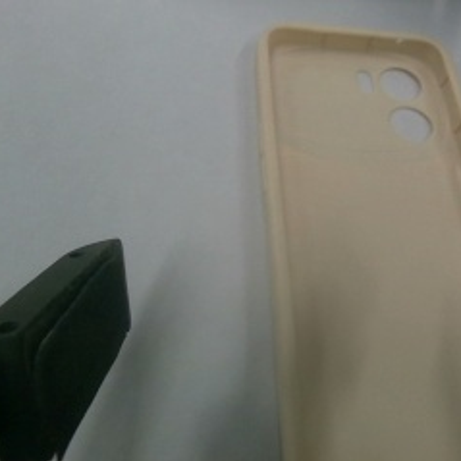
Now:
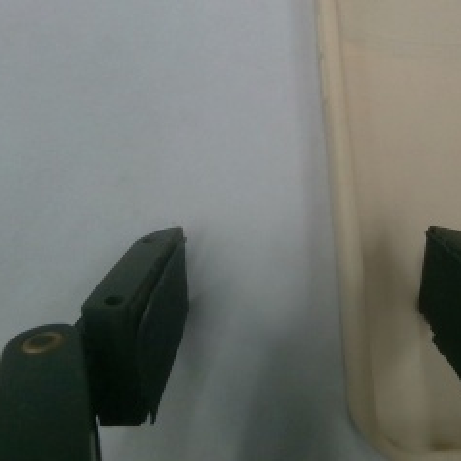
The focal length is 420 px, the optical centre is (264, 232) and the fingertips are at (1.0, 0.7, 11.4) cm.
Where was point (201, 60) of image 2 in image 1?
[159, 154]
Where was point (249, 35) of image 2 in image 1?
[202, 136]
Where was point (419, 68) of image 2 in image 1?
[343, 168]
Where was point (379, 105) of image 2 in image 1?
[310, 197]
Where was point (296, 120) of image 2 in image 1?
[239, 209]
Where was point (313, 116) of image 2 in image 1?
[254, 206]
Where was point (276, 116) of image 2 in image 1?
[222, 205]
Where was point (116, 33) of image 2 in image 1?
[84, 126]
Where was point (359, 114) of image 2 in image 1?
[293, 205]
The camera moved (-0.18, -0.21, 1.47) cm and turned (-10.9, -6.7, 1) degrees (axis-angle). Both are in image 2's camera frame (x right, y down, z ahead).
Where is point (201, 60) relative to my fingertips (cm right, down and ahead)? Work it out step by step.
Same point in image 1: (159, 154)
Lens distortion: small
Corrected for the turn = (159, 154) rotated by (10.9, 6.7, -1) degrees = (204, 72)
Parallax in y = 72 - 60 = 12 px
Pixels from centre = 72 - 232 = -160 px
Depth = (focal length * move down - pixels from centre * move ahead) / parallax = (420 * (-0.21) - (-160) * 1.47) / 12 = (-88.2 - (-235.2)) / 12 = 147 / 12 = 12.2 cm
Right of the camera = (x - centre x) * depth / focal length = (201 - 264) * 12.2 / 420 = -1.8 cm
Down from the camera = (y - centre y) * depth / focal length = (60 - 232) * 12.2 / 420 = -5.0 cm
Offset = (right, down, depth) - fingertips = (-1.8, -5.0, 12.2) - (1.0, 0.7, 11.4) = (-2.8, -5.7, 0.8) cm
Would closing now pinch that exact spot? no
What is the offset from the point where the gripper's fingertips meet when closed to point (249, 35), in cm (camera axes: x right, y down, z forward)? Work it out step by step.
Same point in image 1: (202, 136)
Lens distortion: small, but the shift is too small to rely on once the turn is undone
Estimated depth: about 12.7 cm
Right of the camera = (x - centre x) * depth / focal length = (249 - 264) * 12.7 / 420 = -0.5 cm
Down from the camera = (y - centre y) * depth / focal length = (35 - 232) * 12.7 / 420 = -6.0 cm
Offset = (right, down, depth) - fingertips = (-0.5, -6.0, 12.7) - (1.0, 0.7, 11.4) = (-1.5, -6.7, 1.3) cm
Would closing now pinch that exact spot? no
